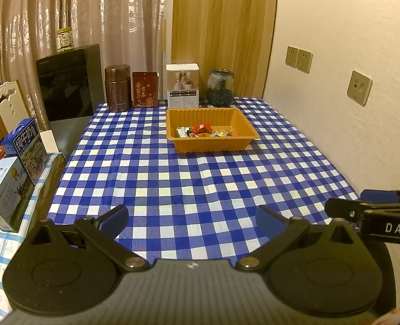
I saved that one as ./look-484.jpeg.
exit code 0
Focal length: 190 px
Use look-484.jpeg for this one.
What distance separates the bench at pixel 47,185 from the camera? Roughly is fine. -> About 78 cm.
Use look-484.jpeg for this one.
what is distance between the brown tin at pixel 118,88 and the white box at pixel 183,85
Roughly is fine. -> About 26 cm.
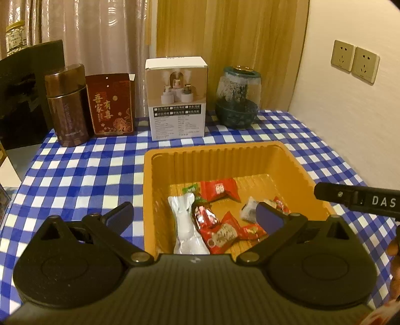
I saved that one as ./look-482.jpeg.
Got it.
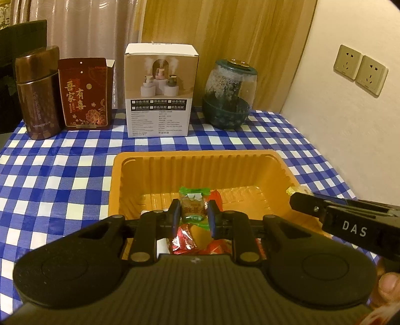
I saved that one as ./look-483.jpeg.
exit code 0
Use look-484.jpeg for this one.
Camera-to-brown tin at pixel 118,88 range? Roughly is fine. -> About 71 cm.
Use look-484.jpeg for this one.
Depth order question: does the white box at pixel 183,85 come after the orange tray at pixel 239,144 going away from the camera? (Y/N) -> Y.
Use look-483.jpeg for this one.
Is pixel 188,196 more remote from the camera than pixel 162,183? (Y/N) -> N.
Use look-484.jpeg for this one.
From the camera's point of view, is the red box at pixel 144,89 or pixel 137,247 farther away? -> The red box at pixel 144,89.
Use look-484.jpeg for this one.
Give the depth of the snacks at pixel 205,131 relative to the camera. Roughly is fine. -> About 67 cm.
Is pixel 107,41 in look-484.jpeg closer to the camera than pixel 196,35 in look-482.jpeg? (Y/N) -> N.
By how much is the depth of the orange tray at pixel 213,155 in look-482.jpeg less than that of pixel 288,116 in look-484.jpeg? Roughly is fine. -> 49 cm.
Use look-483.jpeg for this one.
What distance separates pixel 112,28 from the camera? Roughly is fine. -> About 90 cm.
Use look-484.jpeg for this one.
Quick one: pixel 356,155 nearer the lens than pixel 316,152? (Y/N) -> Y.
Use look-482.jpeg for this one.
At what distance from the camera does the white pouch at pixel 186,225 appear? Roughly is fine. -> About 25 cm.
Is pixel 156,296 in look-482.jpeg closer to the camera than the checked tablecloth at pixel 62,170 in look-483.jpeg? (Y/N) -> Y.
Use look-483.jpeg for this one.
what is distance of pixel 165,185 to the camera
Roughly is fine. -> About 29 cm.
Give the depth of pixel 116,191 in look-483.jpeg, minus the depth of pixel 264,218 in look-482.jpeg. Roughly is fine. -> 8 cm.
